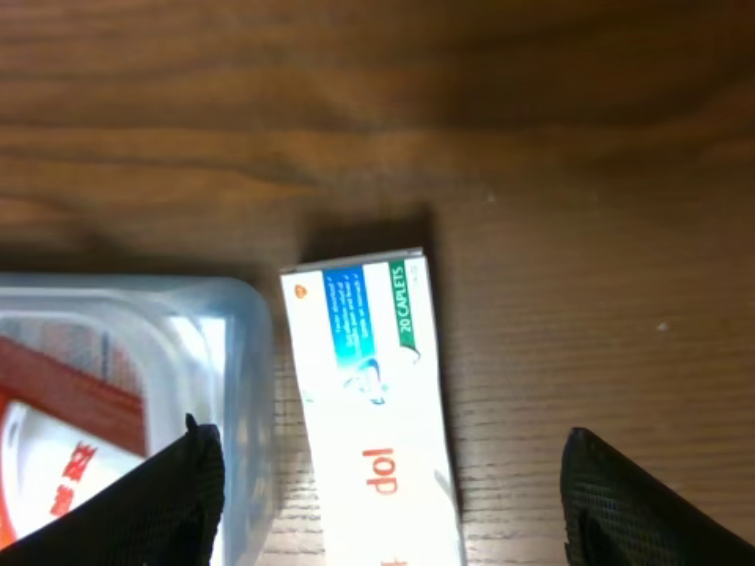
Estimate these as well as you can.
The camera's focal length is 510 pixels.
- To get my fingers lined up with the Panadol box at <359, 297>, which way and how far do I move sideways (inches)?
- 0.5 inches to the left, approximately.
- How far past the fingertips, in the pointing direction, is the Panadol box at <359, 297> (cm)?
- That'd be 8.5 centimeters.
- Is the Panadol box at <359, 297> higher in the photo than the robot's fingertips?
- Yes.
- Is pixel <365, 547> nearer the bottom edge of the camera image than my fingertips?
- Yes.
